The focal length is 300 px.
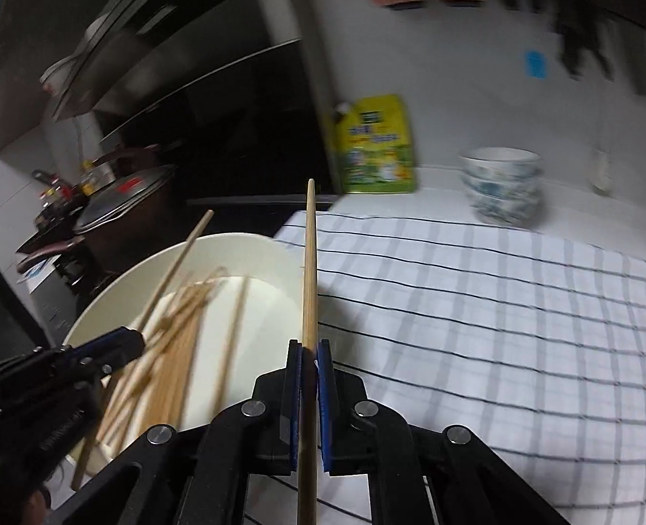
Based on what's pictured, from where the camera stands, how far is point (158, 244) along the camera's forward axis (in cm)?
37.8

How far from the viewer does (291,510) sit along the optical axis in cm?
15.3

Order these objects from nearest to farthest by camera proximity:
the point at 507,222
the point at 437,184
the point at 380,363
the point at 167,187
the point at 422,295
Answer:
the point at 380,363
the point at 422,295
the point at 507,222
the point at 167,187
the point at 437,184

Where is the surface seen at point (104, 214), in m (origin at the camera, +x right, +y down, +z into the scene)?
(-0.285, -0.069, 0.309)

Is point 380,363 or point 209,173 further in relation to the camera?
point 209,173

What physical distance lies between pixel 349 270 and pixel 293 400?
27.9cm

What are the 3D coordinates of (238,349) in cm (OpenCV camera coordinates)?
(-7.9, 8.1, 26.1)

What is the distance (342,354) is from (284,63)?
437 mm

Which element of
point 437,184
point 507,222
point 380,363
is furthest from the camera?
point 437,184

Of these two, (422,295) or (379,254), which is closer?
(422,295)

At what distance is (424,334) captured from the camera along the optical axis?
0.261m

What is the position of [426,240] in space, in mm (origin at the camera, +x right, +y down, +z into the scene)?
(132, -30, 363)

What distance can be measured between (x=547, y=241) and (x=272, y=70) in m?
0.478

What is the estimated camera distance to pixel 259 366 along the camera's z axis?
0.243m

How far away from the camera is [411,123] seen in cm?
45.4

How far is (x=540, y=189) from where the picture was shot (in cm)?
39.2

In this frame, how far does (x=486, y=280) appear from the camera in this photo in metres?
0.295

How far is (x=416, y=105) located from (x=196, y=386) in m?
0.503

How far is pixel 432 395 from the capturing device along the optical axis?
0.211 meters

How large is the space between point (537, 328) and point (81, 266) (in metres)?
0.941

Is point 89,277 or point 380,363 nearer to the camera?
point 380,363

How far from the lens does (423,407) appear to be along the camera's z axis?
20.4 centimetres

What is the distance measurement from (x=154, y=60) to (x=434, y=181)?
0.668 metres
